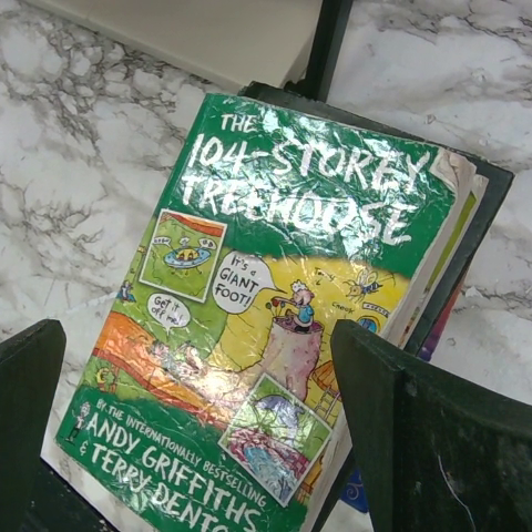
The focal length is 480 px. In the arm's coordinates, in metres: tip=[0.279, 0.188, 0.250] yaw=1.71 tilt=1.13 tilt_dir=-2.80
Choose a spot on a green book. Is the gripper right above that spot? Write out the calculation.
Green book: pixel (315, 210)
Where the gripper would land: (258, 340)
Error right in the picture ≈ 0.029 m
Error up in the picture ≈ 0.053 m
Picture right, in the arm's axes = (cos(yaw), sin(yaw)) = (cos(1.71), sin(1.71)) = (-0.139, 0.990)
Picture up, in the arm's axes = (-sin(yaw), cos(yaw)) = (-0.990, -0.139)
Move = error right × picture right + error up × picture up = 0.029 × (-0.139, 0.990) + 0.053 × (-0.990, -0.139) = (-0.057, 0.021) m
Target = tip + move = (0.279, 0.188) + (-0.057, 0.021) = (0.222, 0.209) m
Distance to move = √((-0.057)² + 0.021²) = 0.061 m
Lined up (within 0.02 m)? 0.061 ≥ 0.02, so no
